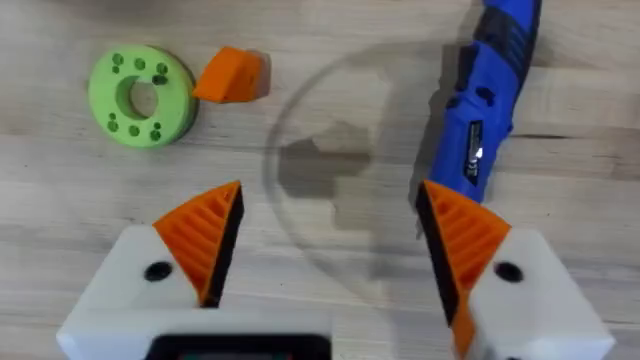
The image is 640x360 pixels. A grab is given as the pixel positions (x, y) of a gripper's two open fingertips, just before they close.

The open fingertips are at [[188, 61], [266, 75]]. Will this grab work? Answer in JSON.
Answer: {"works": true}

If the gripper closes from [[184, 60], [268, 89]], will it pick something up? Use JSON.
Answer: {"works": true}

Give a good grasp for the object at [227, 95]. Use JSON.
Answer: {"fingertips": [[181, 58], [270, 97]]}

